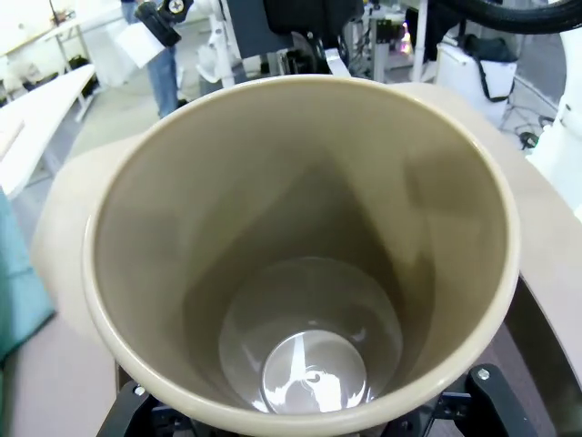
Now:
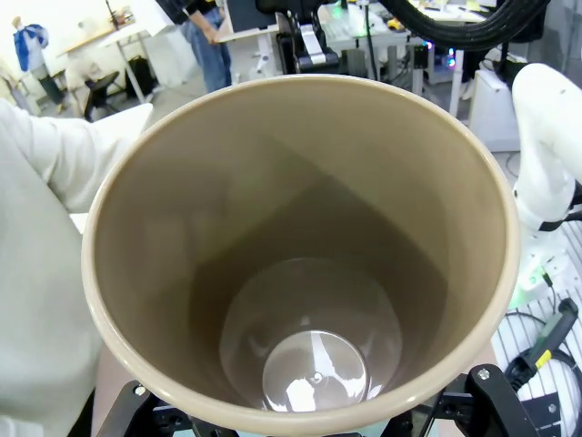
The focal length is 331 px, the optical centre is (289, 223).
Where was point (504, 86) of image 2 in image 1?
[470, 59]
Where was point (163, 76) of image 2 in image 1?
[103, 75]
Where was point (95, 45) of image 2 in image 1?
[34, 42]
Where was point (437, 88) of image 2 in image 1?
[392, 73]
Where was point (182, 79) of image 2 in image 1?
[123, 79]
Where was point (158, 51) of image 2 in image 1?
[99, 48]
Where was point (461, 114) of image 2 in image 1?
hidden
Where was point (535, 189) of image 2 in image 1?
out of view
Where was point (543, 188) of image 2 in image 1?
out of view
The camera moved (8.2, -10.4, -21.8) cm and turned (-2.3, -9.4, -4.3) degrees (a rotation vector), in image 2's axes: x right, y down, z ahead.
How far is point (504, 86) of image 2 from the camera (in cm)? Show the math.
Same point in image 1: (470, 59)
Lens distortion: too large to triangulate
Depth by eye ≈ 146.0 cm
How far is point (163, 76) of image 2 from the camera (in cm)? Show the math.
Same point in image 1: (103, 75)
Lens distortion: too large to triangulate
Depth by eye ≈ 282.4 cm
